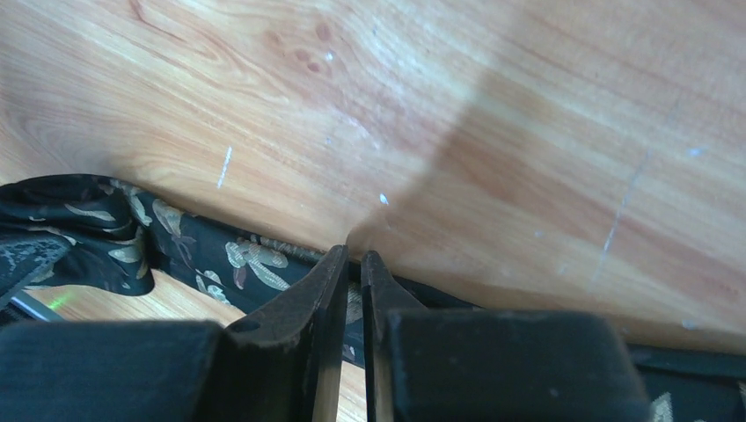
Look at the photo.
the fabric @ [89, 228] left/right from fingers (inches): left 5
